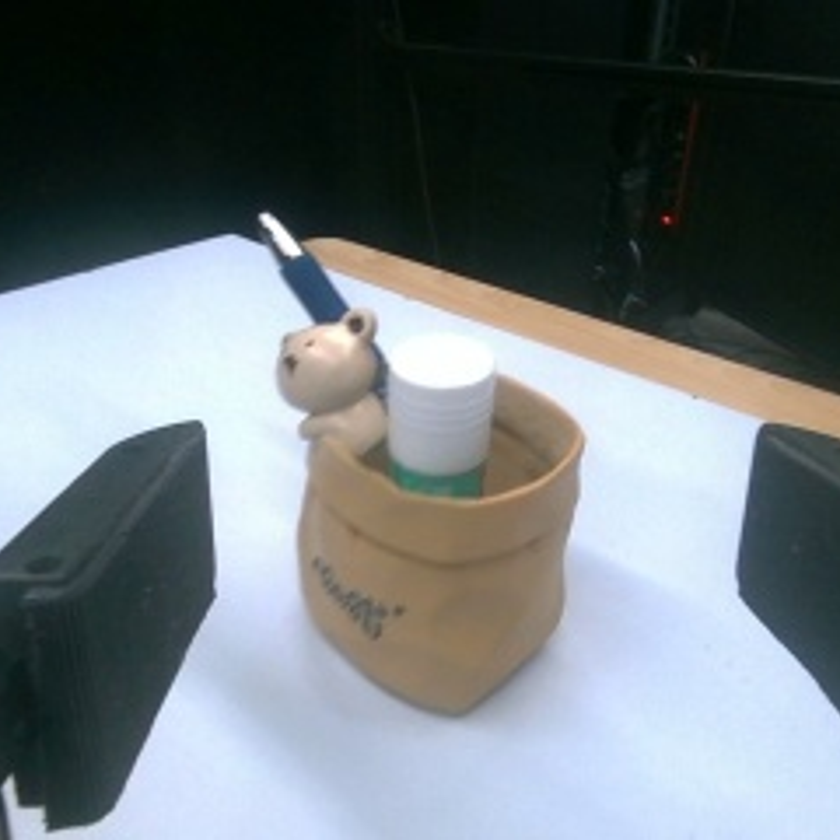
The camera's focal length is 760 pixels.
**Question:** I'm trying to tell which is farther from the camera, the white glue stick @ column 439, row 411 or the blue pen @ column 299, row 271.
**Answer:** I think the blue pen.

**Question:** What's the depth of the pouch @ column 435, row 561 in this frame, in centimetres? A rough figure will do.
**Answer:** It's 19 centimetres away.

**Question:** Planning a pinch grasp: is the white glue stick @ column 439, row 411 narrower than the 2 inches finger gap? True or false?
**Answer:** True

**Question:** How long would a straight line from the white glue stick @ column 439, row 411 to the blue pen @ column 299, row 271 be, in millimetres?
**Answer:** Estimated: 70 millimetres.

